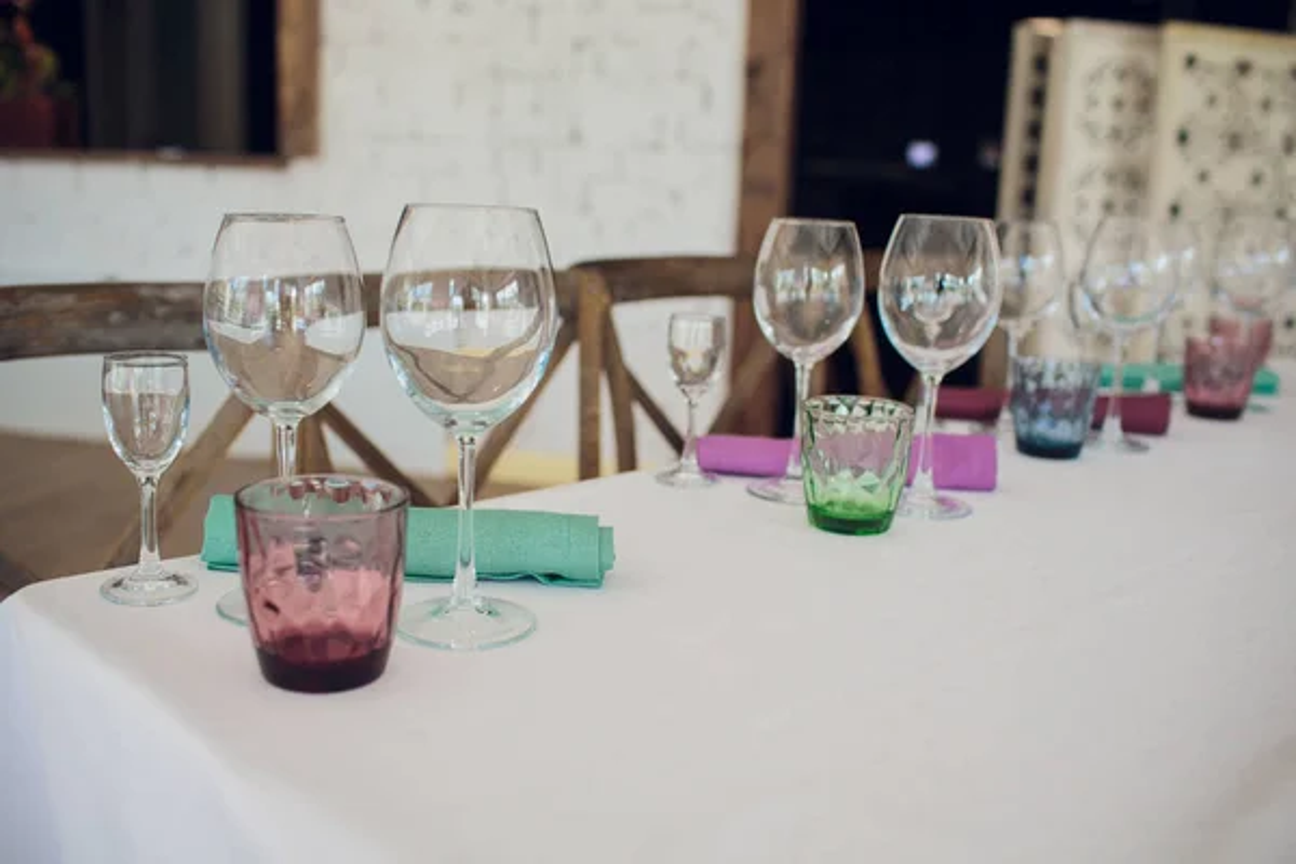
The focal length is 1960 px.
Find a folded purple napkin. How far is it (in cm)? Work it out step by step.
Pixel: (776, 452)
Edges: (698, 452), (996, 463)
Apparent size = sqrt((996 - 698)**2 + (463 - 452)**2) = 298 px
True size ~ 20.3 cm
Distance from the camera = focal length * true size / apparent size = 1960 * 20.3 / 298 = 133.5 cm
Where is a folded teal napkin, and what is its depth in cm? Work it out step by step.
Pixel: (491, 530)
Edges: (206, 534), (612, 551)
Apparent size = sqrt((612 - 206)**2 + (551 - 534)**2) = 406 px
True size ~ 21.6 cm
Distance from the camera = focal length * true size / apparent size = 1960 * 21.6 / 406 = 104.3 cm
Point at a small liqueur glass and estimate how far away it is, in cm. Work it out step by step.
Pixel: (145, 459)
Edges: (145, 353), (150, 605)
Apparent size = sqrt((150 - 145)**2 + (605 - 353)**2) = 252 px
True size ~ 13.4 cm
Distance from the camera = focal length * true size / apparent size = 1960 * 13.4 / 252 = 104.2 cm
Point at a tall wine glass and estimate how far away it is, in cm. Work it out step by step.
Pixel: (469, 370)
Edges: (465, 646), (469, 206)
Apparent size = sqrt((469 - 465)**2 + (646 - 206)**2) = 440 px
True size ~ 21.9 cm
Distance from the camera = focal length * true size / apparent size = 1960 * 21.9 / 440 = 97.6 cm
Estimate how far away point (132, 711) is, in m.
0.880
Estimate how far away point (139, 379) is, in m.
1.038
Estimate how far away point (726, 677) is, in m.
0.921
